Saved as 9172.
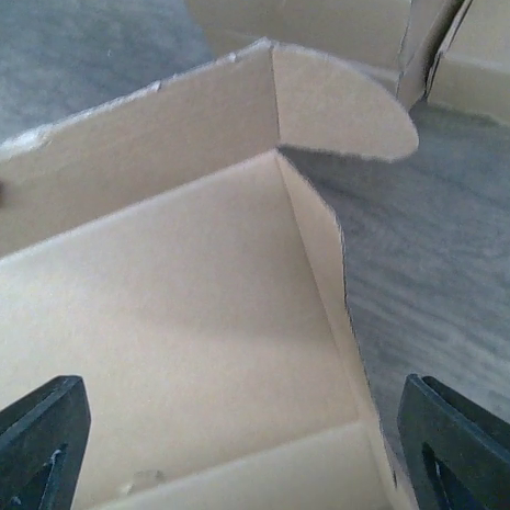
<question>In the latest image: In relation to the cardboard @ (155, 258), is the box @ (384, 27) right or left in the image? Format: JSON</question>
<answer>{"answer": "right"}</answer>
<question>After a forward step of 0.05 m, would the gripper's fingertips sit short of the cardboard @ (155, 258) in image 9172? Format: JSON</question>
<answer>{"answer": true}</answer>
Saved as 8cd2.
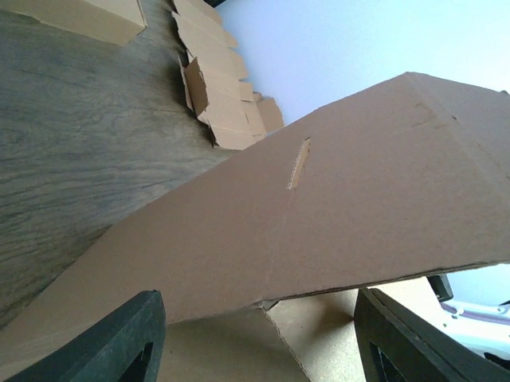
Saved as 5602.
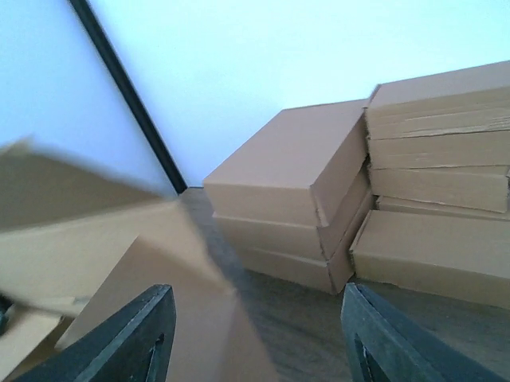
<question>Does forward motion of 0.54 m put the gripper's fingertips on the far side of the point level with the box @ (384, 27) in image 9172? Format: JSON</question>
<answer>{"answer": true}</answer>
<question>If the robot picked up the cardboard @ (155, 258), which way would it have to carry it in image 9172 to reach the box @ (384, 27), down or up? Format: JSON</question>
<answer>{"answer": "up"}</answer>
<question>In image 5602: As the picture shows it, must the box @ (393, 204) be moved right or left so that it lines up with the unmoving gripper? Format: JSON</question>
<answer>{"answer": "left"}</answer>
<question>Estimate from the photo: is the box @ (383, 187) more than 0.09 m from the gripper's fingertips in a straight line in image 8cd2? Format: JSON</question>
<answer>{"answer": false}</answer>
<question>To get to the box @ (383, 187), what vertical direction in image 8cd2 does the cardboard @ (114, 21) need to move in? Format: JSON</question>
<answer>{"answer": "down"}</answer>
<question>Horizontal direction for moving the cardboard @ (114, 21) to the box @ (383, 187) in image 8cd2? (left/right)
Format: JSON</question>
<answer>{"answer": "right"}</answer>
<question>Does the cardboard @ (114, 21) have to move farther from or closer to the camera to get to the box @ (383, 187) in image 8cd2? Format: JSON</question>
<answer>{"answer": "closer"}</answer>
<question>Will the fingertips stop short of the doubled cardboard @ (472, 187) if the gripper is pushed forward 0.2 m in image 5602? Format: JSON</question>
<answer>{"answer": true}</answer>
